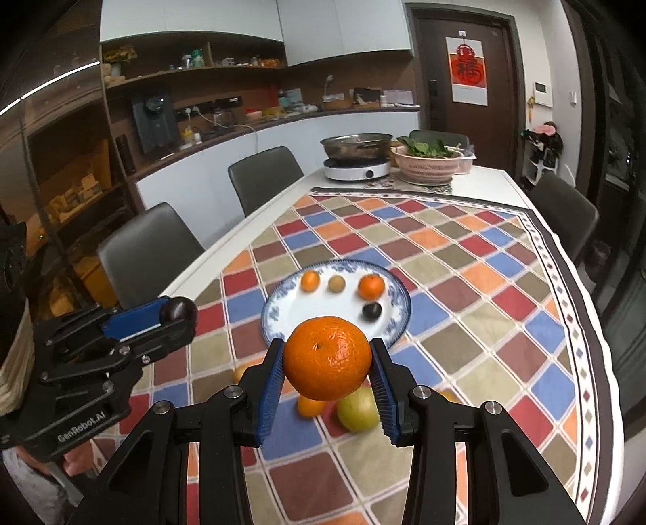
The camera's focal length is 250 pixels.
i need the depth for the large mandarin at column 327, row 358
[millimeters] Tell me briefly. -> The range from the camera to the large mandarin at column 327, row 358 is 96 millimeters.
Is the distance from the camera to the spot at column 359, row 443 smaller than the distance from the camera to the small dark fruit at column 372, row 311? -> yes
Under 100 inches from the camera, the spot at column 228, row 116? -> yes
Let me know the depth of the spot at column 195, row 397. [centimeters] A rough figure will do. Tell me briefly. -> The spot at column 195, row 397 appears at a camera distance of 27 centimeters.
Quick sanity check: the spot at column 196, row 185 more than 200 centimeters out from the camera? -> no
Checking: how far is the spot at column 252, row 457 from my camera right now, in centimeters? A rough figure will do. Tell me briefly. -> Looking through the camera, the spot at column 252, row 457 is about 21 centimeters away.
